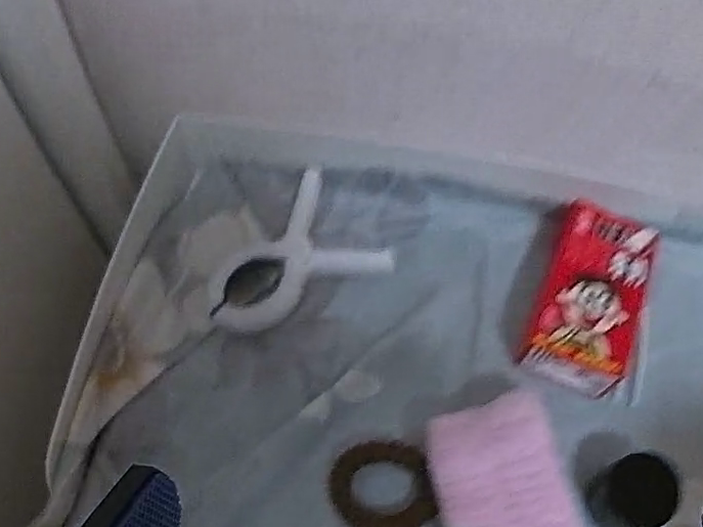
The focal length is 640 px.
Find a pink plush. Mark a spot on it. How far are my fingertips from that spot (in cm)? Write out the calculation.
Where the fingertips would meet: pixel (445, 476), depth: about 13.1 cm
Pink plush: pixel (508, 509), depth: about 23.8 cm
Forward = object depth - fingertip depth = 23.8 - 13.1 = 10.7 cm
Right of the fingertips: about 2.4 cm
Down from the fingertips: about 4.2 cm
Distance = sqrt(forward^2 + right^2 + down^2) = sqrt(10.7^2 + 2.4^2 + 4.2^2) = 11.7 cm
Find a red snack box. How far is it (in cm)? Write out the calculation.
Pixel: (594, 296)
Opposite edges: (542, 284), (643, 315)
Size in the image = sqrt((643 - 542)^2 + (315 - 284)^2) = 106 px
Actual size: about 5.1 cm
Distance from the camera = focal length * actual size / size in the image = 640 * 5.1 / 106 = 30.8 cm
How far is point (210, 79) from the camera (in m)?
0.29
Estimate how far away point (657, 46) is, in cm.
24.8
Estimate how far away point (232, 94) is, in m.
0.30
